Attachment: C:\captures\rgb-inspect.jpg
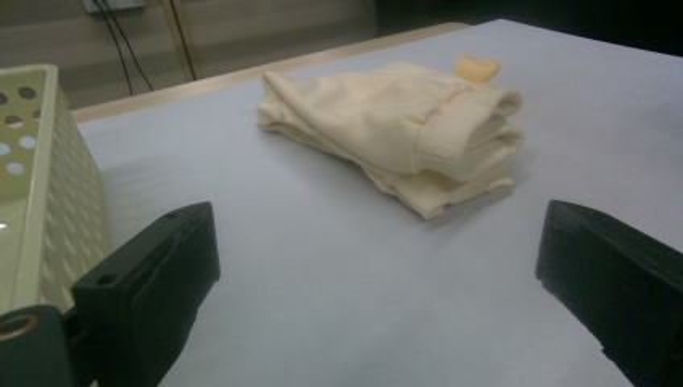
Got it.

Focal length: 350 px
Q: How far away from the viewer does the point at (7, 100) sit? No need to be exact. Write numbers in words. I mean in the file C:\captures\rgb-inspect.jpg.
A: two hundred twenty-four millimetres
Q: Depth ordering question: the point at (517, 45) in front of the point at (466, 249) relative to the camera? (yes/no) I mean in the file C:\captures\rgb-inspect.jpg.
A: no
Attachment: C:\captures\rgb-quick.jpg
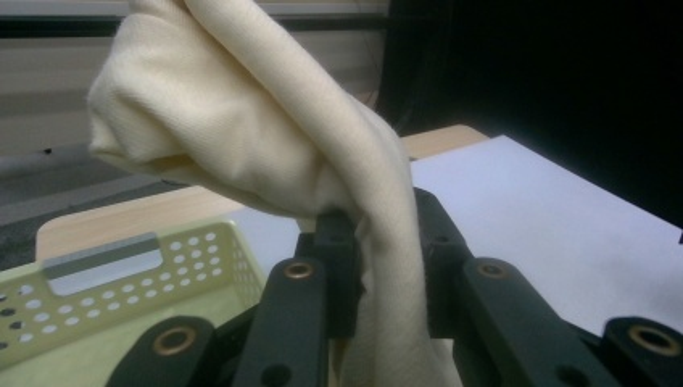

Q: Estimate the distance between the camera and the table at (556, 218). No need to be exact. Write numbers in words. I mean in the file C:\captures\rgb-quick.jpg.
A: five hundred twenty-eight millimetres
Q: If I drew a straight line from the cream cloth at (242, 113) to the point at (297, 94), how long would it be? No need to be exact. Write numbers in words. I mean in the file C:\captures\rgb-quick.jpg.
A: seventeen millimetres
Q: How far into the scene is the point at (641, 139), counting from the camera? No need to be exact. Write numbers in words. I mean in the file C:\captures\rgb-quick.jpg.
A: seven hundred seventy millimetres
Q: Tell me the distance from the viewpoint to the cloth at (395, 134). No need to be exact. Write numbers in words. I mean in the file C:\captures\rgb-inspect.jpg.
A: two hundred seven millimetres
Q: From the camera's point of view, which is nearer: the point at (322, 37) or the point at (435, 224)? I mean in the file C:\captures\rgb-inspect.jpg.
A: the point at (435, 224)
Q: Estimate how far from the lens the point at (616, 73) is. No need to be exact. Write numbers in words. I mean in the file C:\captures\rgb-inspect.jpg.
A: three hundred ninety-nine millimetres
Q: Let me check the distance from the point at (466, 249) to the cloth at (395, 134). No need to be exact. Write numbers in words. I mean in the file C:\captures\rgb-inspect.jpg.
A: seventy-eight millimetres
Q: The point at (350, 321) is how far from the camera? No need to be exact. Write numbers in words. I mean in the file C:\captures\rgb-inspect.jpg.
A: one hundred sixty-eight millimetres
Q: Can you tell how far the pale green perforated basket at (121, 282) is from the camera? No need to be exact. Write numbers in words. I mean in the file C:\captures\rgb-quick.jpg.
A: two hundred ninety-seven millimetres
